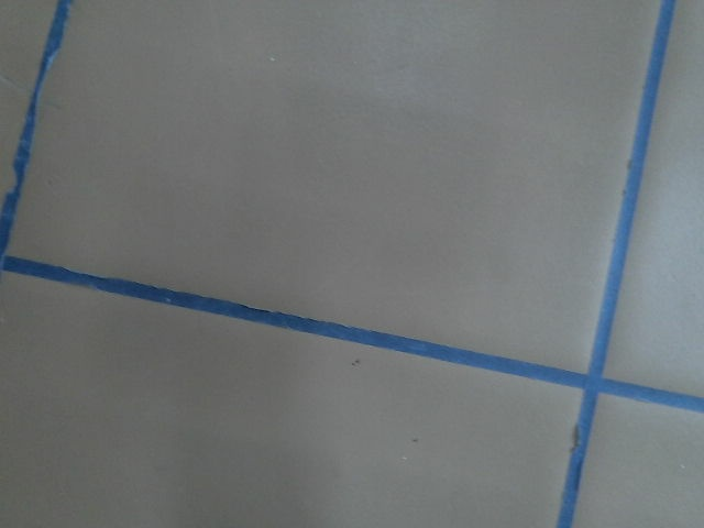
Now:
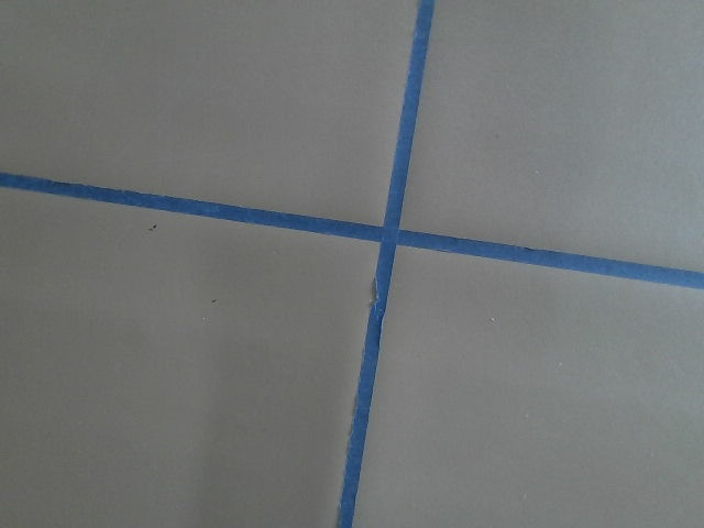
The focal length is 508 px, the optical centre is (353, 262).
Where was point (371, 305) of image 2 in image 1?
[572, 450]
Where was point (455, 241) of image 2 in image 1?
[653, 391]
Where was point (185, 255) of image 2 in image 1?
[388, 393]
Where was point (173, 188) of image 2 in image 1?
[379, 323]
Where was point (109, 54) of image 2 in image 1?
[318, 179]
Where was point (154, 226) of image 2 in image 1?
[358, 361]
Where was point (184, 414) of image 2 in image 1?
out of view
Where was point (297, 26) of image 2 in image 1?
[513, 172]
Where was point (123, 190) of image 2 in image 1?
[327, 322]
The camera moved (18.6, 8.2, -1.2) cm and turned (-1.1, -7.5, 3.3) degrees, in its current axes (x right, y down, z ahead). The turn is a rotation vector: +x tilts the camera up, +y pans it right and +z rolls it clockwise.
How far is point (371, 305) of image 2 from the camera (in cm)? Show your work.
Match in image 1: (572, 450)
Lens distortion: small
With the camera's turn undone = (572, 450) rotated by (1.1, 7.5, -3.3) degrees = (665, 436)
Disparity in x = 665 - 371 = 294 px
Pixels from centre = 665 - 353 = 312 px
Depth = (focal length × move right - pixels from centre × move ahead) / disparity = (508 × 18.6 - 312 × (-1.2)) / 294 = (9448.8 - (-374.4)) / 294 = 9823.2 / 294 = 33.4 cm
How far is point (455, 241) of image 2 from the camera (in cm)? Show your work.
Match in image 1: (653, 391)
Lens distortion: small
With the camera's turn undone = (653, 391) rotated by (1.1, 7.5, -3.3) degrees = (757, 371)
Disparity in x = 757 - 455 = 302 px
Pixels from centre = 757 - 353 = 404 px
Depth = (focal length × move right - pixels from centre × move ahead) / disparity = (508 × 18.6 - 404 × (-1.2)) / 302 = (9448.8 - (-484.8)) / 302 = 9933.6 / 302 = 32.9 cm
